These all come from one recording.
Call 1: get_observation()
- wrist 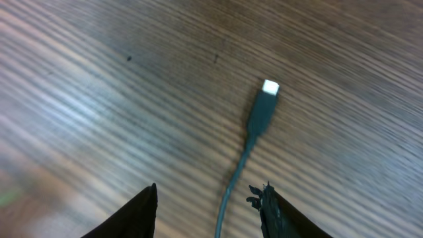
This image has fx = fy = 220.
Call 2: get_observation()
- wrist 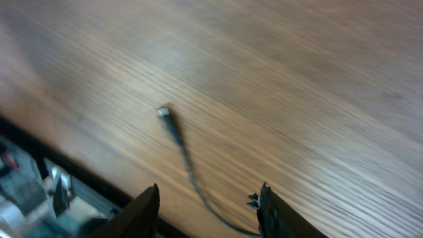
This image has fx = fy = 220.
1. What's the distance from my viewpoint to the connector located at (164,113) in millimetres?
182 mm
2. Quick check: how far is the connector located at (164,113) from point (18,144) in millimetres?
273 mm
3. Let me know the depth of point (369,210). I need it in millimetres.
153 mm
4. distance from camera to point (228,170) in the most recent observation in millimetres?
190 mm
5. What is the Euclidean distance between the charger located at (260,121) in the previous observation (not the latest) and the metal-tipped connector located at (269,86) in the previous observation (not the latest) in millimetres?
21 mm
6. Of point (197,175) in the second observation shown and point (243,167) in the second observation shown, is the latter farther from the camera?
Nope
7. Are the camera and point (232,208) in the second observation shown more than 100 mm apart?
Yep
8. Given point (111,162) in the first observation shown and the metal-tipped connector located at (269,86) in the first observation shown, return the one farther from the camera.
Point (111,162) in the first observation shown
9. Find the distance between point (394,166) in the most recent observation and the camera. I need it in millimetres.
129 mm
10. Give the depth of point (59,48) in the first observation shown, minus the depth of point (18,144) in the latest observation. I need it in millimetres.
-164 mm
